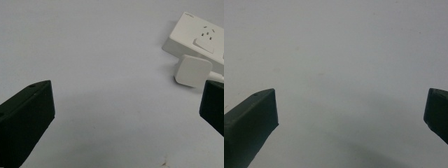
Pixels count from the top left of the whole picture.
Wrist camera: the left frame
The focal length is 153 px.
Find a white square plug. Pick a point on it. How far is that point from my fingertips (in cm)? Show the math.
Where the fingertips would meet: pixel (130, 86), depth: about 11.2 cm
White square plug: pixel (193, 70), depth: about 18.2 cm
Forward = object depth - fingertip depth = 18.2 - 11.2 = 7.0 cm
Right of the fingertips: about 8.2 cm
Down from the fingertips: about -1.9 cm
Total distance = sqrt(forward^2 + right^2 + down^2) = sqrt(7.0^2 + 8.2^2 + (-1.9)^2) = 10.9 cm
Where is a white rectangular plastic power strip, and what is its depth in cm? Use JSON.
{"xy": [221, 45], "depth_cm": 22.0}
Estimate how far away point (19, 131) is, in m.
0.06
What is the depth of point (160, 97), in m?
0.18
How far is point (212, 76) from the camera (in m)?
0.18
